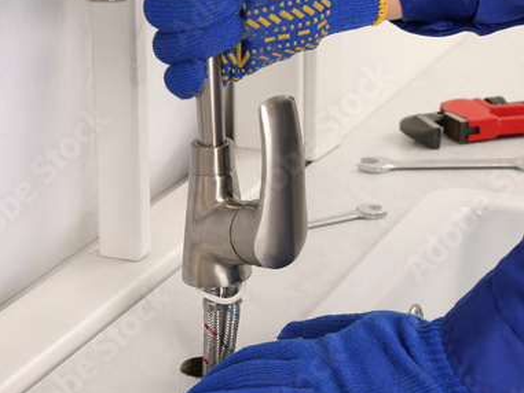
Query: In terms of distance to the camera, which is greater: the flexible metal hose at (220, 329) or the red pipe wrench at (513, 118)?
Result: The red pipe wrench.
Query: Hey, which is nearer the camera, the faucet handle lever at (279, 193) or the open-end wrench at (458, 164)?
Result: The faucet handle lever.
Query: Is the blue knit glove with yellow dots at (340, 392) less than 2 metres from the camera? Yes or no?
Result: Yes.
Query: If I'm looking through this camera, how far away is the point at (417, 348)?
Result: 1.085 metres.
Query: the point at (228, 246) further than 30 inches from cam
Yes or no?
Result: Yes.
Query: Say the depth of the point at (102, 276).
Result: 1.329 metres.
